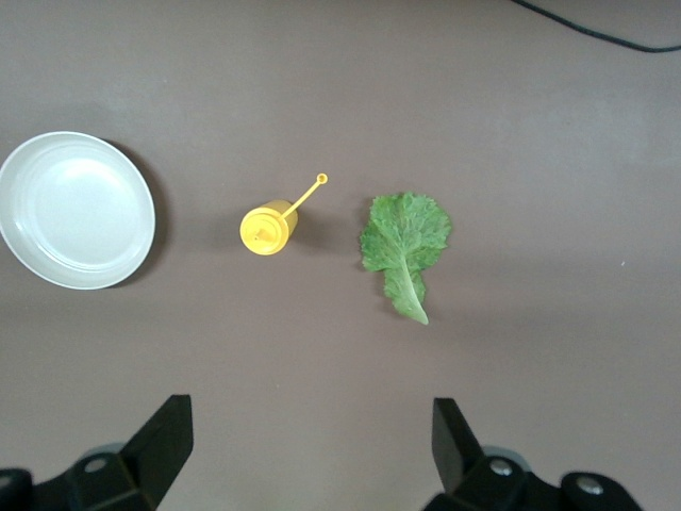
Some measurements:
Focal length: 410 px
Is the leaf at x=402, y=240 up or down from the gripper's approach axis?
Move up.
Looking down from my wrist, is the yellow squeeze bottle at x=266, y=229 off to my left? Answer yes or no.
Yes.
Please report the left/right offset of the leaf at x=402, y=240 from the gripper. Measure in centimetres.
Close to 9.1cm to the right.
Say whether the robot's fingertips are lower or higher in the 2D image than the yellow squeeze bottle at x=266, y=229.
The robot's fingertips are lower in the 2D image.
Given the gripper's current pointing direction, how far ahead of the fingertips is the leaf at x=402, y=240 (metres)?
Roughly 0.373m ahead of the tips.
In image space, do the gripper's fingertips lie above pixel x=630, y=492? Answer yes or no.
Yes.
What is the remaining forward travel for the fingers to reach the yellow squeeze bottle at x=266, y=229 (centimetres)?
24.1cm in the pointing direction.
